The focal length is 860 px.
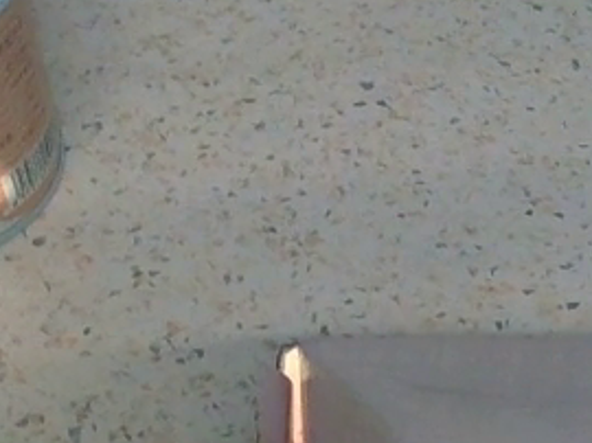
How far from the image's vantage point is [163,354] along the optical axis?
202 mm

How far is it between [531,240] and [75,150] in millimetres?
129

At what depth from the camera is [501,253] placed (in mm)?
227

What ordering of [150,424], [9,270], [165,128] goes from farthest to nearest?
[165,128] → [9,270] → [150,424]

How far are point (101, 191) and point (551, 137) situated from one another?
0.133m

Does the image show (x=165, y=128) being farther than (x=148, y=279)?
Yes

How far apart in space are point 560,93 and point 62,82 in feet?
0.507

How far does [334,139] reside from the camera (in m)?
0.253

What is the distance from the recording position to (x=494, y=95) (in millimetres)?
269

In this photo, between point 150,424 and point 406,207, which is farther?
point 406,207

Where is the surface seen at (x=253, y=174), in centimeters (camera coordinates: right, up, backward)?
(-1.2, 1.3, -24.2)

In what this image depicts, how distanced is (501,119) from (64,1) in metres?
0.148

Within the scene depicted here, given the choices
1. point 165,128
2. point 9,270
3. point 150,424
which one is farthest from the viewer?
point 165,128

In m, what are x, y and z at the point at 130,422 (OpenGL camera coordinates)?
(-0.037, -0.045, -0.190)

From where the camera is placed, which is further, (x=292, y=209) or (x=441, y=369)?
(x=292, y=209)

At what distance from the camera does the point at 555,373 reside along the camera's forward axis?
20.2 cm

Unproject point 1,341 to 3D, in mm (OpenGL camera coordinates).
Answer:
(-69, -28, -203)

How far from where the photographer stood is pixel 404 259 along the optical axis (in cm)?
22.3

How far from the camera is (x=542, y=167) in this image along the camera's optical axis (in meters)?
0.249

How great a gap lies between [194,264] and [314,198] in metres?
0.039

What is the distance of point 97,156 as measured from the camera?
0.244 metres

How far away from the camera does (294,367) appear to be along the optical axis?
0.201m

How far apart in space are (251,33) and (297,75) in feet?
0.083
